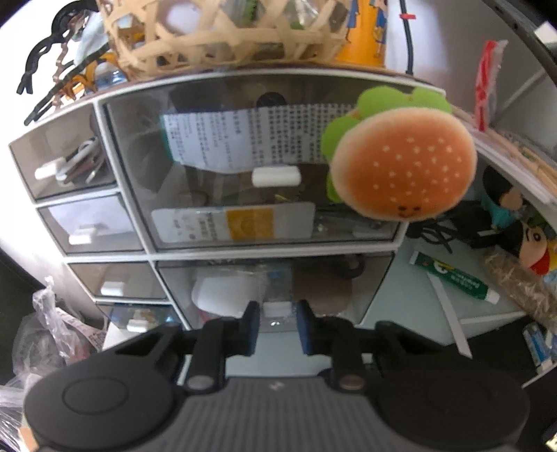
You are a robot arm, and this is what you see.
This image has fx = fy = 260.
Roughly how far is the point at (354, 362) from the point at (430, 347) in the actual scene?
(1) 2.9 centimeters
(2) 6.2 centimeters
(1) 2.9 centimeters
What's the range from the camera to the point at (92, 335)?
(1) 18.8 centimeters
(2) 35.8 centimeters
(2) 35.8 centimeters
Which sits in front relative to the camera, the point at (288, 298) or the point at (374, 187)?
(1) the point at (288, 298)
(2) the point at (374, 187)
(2) the point at (374, 187)
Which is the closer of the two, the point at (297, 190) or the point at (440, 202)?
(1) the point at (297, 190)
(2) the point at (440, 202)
(2) the point at (440, 202)
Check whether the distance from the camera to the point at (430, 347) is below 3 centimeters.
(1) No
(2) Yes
(1) No
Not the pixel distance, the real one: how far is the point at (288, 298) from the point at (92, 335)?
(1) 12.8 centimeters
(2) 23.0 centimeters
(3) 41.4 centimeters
(3) 41.4 centimeters
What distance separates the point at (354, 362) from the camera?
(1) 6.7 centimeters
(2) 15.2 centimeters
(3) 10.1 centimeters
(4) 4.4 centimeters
(1) 6.7 centimeters
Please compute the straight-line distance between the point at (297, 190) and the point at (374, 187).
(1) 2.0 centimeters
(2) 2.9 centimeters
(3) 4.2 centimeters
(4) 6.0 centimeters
(3) 4.2 centimeters
